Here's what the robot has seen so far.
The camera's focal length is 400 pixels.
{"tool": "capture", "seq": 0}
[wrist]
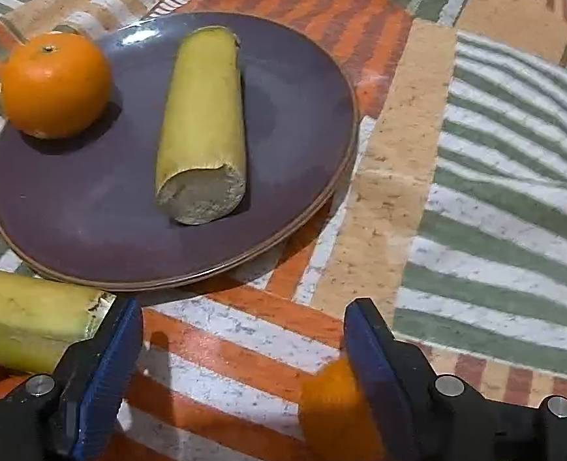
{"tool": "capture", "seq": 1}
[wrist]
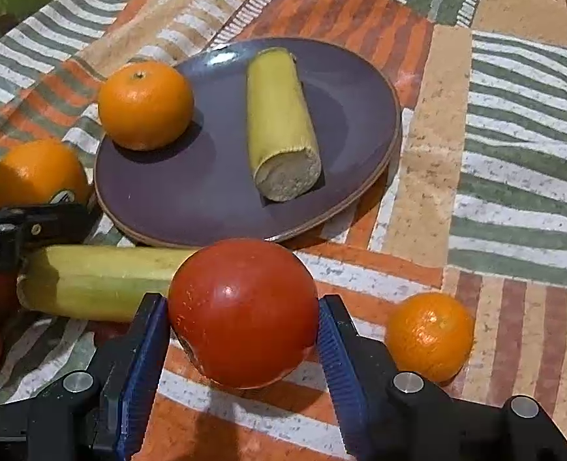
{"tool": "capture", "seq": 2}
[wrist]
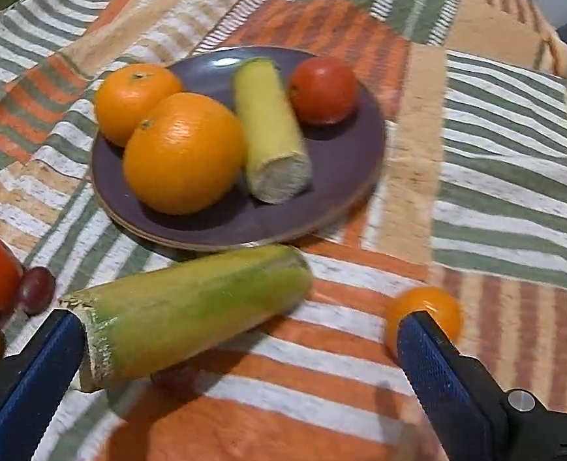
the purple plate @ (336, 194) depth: 8.5 in
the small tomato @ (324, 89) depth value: 9.2 in
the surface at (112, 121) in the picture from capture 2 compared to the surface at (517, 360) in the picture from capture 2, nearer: the surface at (517, 360) in the picture from capture 2
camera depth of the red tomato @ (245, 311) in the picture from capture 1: 4.2 in
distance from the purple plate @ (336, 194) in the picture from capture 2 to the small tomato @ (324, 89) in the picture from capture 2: 2.7 in
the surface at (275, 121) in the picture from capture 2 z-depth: 8.7 in
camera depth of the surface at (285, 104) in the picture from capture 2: 9.2 in
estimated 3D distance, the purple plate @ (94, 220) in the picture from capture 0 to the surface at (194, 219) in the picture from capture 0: 1.9 in
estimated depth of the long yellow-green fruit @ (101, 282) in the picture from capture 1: 6.2 in
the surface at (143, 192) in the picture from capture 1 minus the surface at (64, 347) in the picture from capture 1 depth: 2.1 in
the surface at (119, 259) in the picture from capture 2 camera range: 8.1 in
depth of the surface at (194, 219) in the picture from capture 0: 6.4 in
